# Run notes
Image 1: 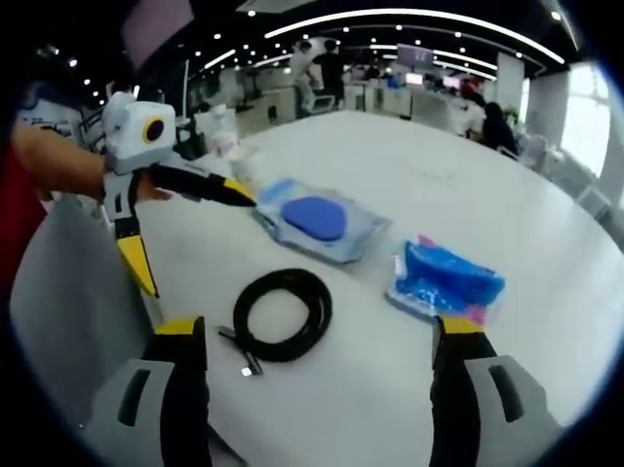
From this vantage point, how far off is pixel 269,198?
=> 34.2 cm
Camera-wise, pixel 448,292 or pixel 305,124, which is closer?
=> pixel 448,292
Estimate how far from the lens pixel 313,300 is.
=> 20.7 cm
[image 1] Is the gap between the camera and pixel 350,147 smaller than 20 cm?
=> no
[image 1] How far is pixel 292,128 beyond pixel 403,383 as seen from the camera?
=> 63.9 cm
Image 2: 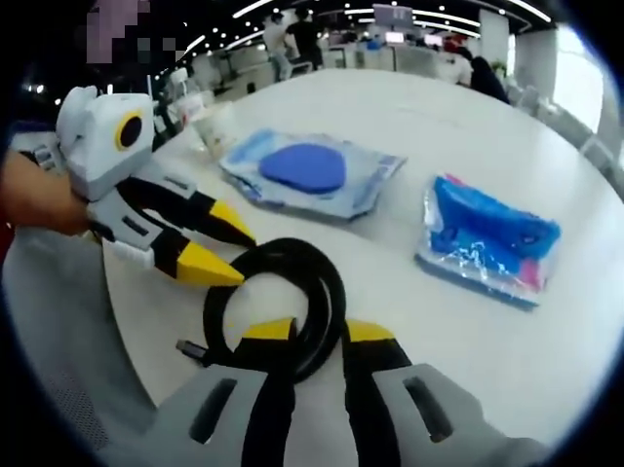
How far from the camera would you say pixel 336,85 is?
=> 55.4 cm
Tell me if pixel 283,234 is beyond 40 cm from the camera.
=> no
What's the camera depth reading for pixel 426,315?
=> 11.5 cm
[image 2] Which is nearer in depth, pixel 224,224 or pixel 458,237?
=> pixel 458,237
